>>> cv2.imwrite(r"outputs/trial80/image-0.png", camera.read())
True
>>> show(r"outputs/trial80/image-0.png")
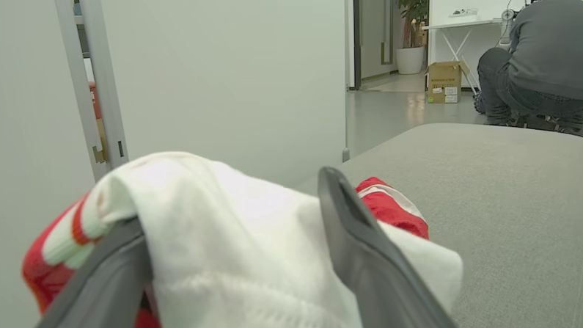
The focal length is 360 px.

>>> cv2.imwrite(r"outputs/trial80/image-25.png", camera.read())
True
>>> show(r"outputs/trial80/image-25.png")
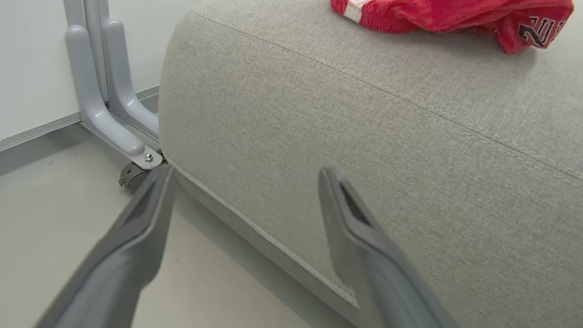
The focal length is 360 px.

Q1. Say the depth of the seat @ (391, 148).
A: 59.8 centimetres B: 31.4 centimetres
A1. B

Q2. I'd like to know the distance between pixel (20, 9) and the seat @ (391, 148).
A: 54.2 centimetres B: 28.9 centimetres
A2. A

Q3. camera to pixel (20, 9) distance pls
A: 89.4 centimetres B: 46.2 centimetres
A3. B

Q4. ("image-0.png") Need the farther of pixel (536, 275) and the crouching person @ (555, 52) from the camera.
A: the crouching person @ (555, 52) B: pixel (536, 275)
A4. A

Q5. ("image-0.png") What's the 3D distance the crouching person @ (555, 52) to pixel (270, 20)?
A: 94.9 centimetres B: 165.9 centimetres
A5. B

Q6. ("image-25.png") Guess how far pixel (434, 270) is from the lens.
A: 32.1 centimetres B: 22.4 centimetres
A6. A

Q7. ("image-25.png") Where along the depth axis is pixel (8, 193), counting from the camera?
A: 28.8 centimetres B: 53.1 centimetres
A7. B

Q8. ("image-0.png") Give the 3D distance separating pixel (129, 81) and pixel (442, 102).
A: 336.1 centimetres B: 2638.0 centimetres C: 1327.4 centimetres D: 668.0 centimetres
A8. A

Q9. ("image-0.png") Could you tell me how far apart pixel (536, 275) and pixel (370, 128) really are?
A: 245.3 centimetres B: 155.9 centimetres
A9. A

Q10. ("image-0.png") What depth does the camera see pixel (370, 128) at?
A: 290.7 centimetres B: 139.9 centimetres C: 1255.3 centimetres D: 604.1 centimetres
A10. A

